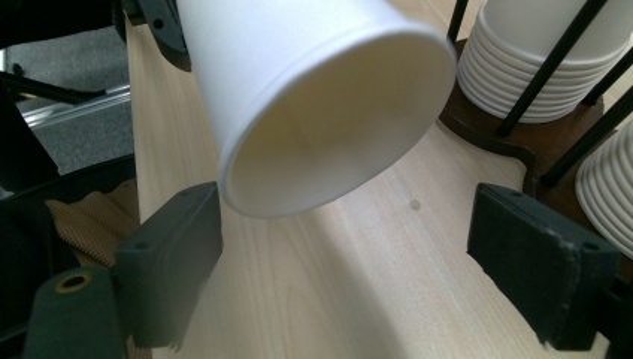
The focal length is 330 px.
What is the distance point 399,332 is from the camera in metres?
0.149

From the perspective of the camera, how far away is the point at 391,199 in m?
0.186

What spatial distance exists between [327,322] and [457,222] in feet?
0.287

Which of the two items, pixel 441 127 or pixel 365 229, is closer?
pixel 365 229

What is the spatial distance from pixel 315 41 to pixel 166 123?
0.196m

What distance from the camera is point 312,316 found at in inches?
6.10

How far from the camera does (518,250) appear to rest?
0.243 ft

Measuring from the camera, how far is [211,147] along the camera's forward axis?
214 millimetres

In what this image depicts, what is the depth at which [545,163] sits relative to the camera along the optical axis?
18.0 cm

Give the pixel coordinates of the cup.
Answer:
(299, 90)

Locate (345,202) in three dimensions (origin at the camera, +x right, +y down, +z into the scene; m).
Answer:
(0.017, 0.014, 0.187)

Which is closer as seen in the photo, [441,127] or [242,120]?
[242,120]

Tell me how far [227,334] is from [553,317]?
0.438 feet

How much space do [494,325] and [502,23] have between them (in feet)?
0.497

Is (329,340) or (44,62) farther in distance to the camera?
(44,62)

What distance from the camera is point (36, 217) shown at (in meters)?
0.272

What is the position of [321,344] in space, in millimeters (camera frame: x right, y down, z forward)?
(3, 76, 148)

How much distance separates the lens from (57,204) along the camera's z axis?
11.85 inches
